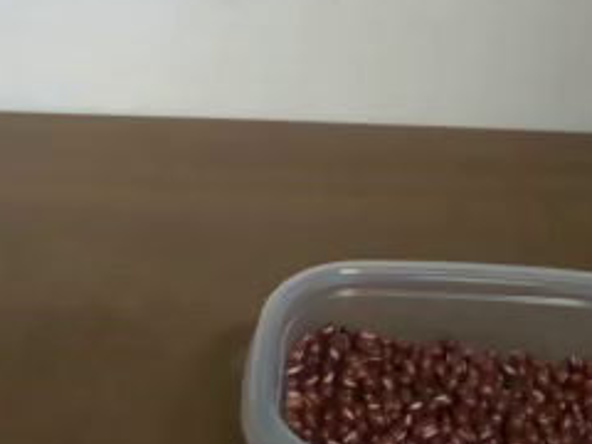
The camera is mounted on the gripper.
Point [82, 388] lies at roughly 36.2 cm from the camera.
The depth of point [85, 122] is 62.2 cm.
Relative to the camera, point [356, 213] sits at a depth of 50.7 cm.
